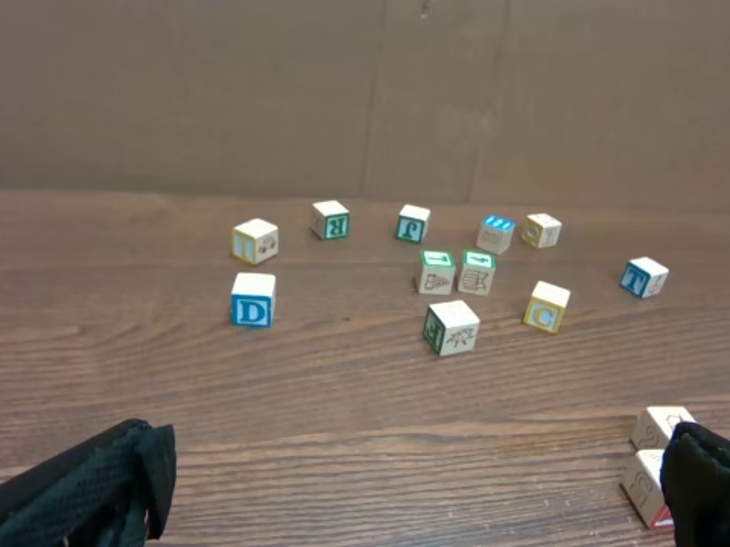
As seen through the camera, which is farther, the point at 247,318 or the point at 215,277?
the point at 215,277

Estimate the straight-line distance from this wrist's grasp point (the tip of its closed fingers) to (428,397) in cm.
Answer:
25.5

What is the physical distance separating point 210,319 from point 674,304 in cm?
45.0

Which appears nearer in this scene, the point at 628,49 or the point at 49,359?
the point at 49,359

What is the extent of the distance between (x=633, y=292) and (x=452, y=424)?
0.294 metres

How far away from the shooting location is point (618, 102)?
63.5 centimetres

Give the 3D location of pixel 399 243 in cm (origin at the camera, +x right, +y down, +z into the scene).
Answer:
(3.8, -3.2, 53.8)

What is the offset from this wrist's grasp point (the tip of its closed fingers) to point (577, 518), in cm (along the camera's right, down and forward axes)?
(11.4, 10.5, 17.4)

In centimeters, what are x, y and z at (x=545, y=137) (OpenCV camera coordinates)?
(24.0, -18.1, 64.2)

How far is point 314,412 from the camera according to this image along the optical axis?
12.59 inches

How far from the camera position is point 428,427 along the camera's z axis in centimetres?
31.8

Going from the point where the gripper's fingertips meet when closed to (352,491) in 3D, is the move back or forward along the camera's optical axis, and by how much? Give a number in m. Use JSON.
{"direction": "forward", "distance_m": 0.178}

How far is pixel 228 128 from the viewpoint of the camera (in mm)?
573

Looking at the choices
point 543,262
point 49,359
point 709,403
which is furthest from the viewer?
point 543,262

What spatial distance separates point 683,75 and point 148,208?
2.278ft

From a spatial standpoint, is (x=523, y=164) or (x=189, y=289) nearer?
(x=189, y=289)

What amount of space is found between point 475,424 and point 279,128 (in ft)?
1.346

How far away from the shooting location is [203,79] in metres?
0.544

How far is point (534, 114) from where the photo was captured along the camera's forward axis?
0.624 m

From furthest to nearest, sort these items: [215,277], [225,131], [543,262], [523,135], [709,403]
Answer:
[523,135]
[225,131]
[543,262]
[215,277]
[709,403]

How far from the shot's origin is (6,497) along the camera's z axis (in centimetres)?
6.8

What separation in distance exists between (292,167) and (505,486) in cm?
44.5

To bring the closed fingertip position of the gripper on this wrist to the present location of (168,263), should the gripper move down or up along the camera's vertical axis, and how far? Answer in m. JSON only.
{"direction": "up", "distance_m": 0.043}

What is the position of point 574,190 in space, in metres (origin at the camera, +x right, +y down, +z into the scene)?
(0.301, -0.119, 0.691)

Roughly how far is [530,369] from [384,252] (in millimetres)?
202

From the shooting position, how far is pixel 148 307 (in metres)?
0.398

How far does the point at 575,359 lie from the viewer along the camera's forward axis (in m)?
0.395
